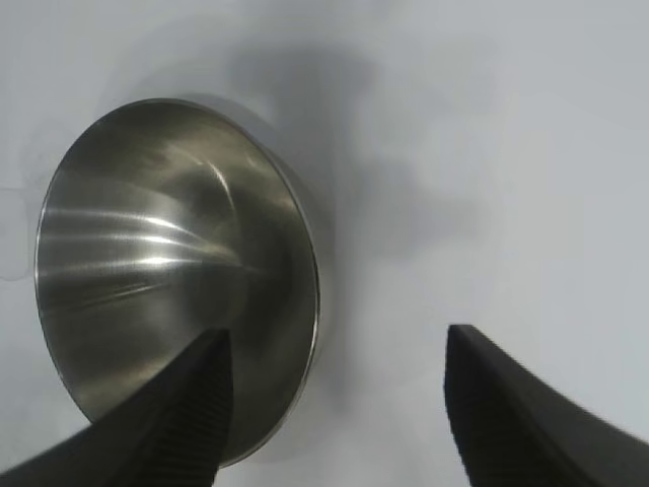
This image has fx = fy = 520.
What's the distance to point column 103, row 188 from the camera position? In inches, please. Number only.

12.2

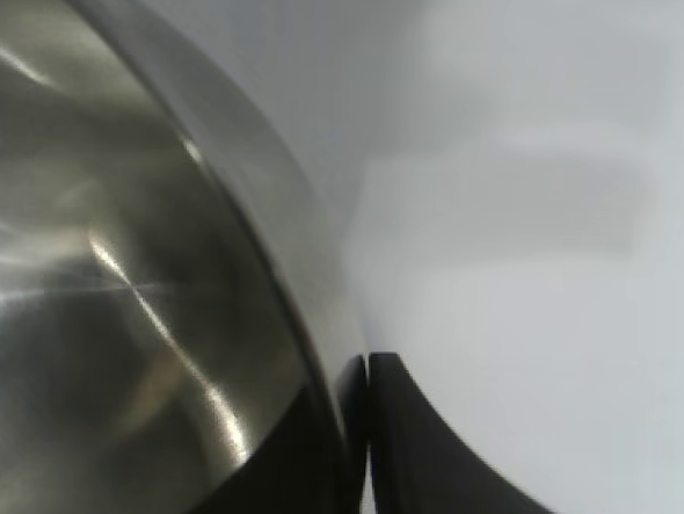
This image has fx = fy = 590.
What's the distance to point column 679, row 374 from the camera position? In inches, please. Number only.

7.3

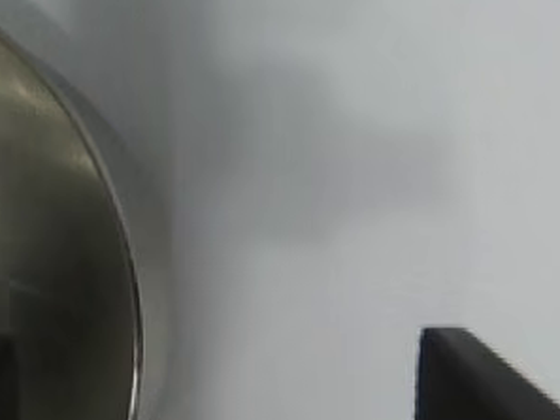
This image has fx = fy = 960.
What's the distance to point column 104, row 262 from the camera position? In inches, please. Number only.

12.7

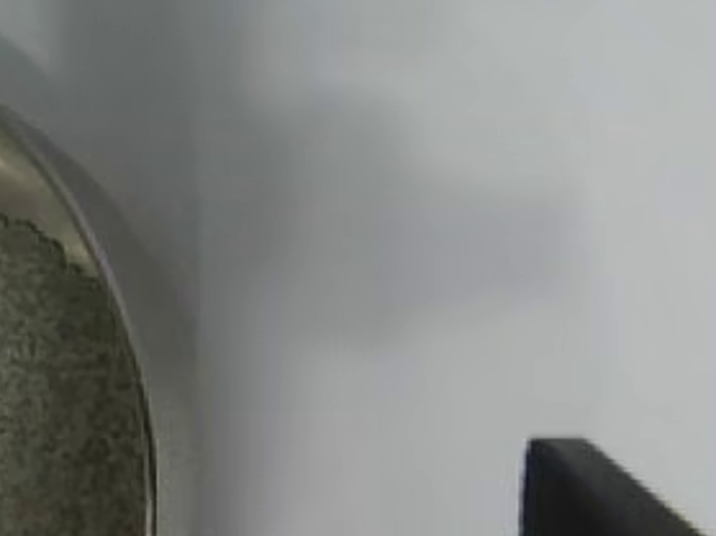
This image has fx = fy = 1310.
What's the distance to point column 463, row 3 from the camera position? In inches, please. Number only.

12.4

